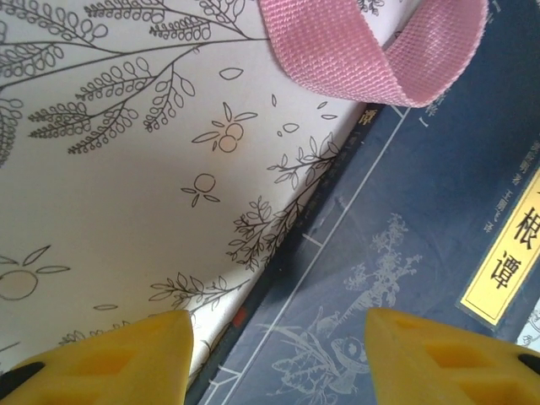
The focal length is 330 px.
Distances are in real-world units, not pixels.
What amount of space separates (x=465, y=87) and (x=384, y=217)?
55 mm

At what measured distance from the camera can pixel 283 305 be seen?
4.26 inches

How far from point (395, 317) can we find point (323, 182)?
0.046m

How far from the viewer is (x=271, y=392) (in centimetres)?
11.3

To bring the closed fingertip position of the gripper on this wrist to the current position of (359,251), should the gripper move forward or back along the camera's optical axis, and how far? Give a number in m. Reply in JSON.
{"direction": "forward", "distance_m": 0.020}

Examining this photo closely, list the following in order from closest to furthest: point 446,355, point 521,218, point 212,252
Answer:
point 446,355 → point 212,252 → point 521,218

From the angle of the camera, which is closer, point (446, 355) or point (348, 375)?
point (446, 355)

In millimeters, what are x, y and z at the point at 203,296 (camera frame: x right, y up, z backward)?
(-22, -29, -102)

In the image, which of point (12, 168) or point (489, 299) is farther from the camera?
point (489, 299)

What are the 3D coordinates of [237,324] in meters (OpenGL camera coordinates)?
(-0.012, -0.040, -0.107)

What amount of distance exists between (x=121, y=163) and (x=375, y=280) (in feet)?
0.304

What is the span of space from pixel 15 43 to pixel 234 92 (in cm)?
4.9

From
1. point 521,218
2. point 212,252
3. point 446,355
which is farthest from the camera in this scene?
point 521,218

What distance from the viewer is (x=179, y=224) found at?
93 millimetres

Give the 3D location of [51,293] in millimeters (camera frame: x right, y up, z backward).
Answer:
(-57, -23, -83)

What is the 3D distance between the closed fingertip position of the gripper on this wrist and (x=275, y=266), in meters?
0.019

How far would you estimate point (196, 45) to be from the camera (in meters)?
0.083

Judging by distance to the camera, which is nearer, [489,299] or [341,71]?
[341,71]

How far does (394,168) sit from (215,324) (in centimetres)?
7.9

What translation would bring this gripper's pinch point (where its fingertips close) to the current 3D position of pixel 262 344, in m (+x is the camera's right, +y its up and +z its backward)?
(-0.005, -0.013, -0.015)

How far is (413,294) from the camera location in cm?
12.9

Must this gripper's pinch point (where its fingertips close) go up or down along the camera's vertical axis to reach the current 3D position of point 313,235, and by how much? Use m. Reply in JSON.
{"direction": "up", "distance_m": 0.024}

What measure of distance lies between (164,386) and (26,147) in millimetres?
61

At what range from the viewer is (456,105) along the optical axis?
0.116m

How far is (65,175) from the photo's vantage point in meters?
0.078

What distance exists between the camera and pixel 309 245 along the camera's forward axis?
0.107m

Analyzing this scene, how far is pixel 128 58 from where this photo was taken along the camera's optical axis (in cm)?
7.7
